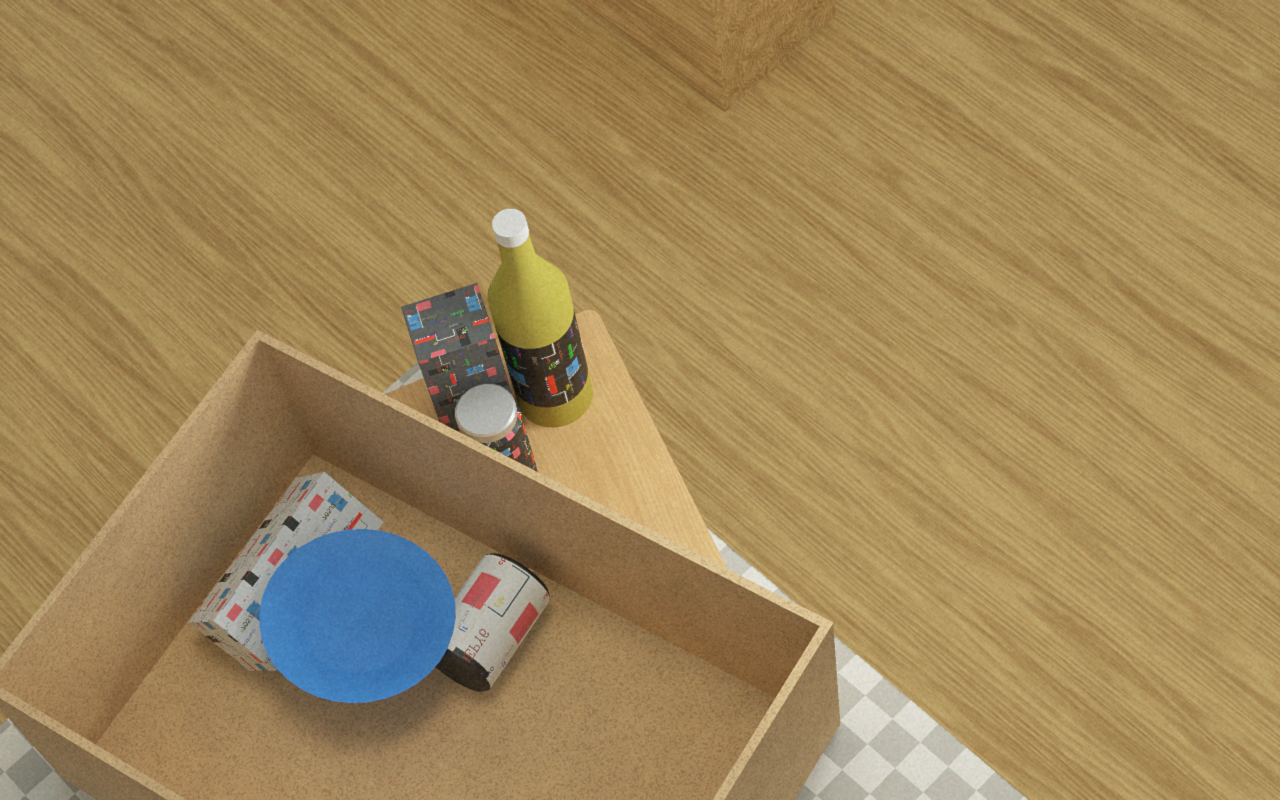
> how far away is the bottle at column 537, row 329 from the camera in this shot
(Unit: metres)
2.09 m
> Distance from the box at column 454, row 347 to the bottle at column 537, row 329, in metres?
0.08 m
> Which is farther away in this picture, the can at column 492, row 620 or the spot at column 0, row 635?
the spot at column 0, row 635
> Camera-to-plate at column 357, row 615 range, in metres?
2.09 m
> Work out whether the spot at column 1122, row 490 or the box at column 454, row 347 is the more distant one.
the spot at column 1122, row 490
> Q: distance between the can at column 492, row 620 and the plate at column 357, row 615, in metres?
0.13 m
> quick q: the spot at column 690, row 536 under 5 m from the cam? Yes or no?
yes
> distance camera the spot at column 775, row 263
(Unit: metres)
3.20 m
